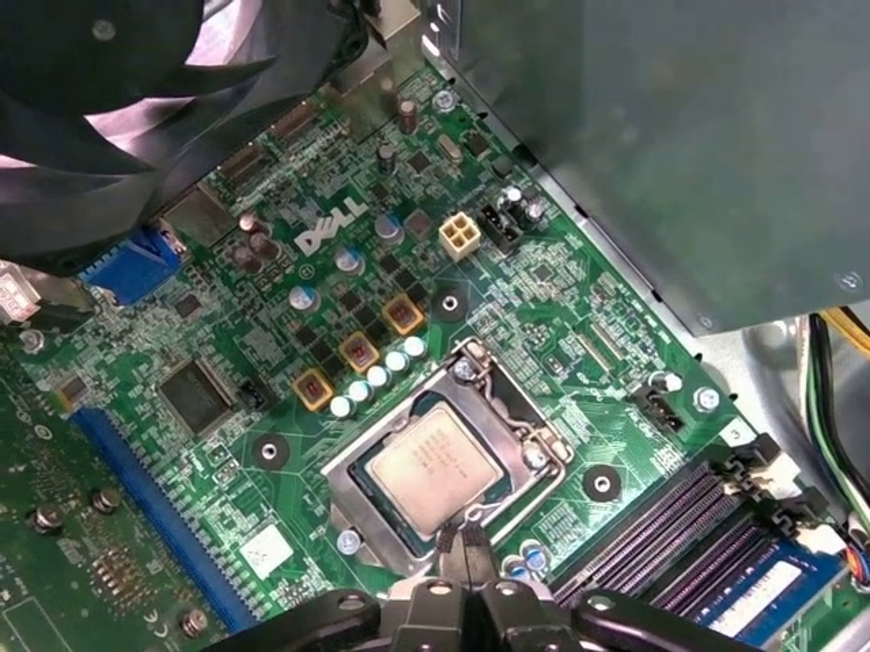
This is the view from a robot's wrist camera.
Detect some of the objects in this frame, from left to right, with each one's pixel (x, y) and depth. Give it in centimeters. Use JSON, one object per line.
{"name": "blue RAM module", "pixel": [97, 425], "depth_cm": 16.5}
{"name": "black cooling fan", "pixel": [110, 110], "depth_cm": 10.0}
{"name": "green motherboard", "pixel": [237, 383], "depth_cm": 17.6}
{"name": "gray metal box", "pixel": [723, 146], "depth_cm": 11.5}
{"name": "blue RAM module", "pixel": [786, 577], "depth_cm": 14.5}
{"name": "multicolored wire bundle", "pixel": [816, 364], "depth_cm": 16.5}
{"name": "green motherboard", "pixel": [823, 621], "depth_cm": 16.6}

